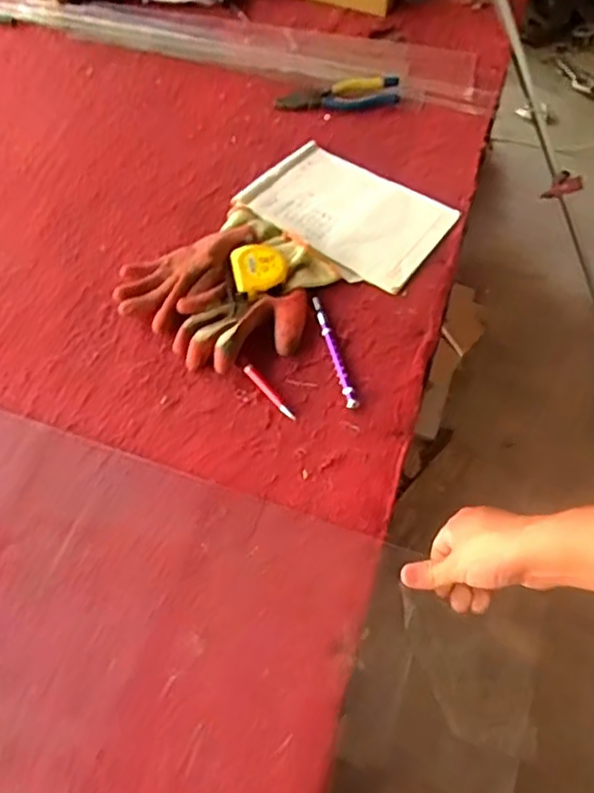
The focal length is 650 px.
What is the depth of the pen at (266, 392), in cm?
73.5
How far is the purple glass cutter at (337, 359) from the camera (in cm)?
76.4
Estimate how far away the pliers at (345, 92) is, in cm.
100.9
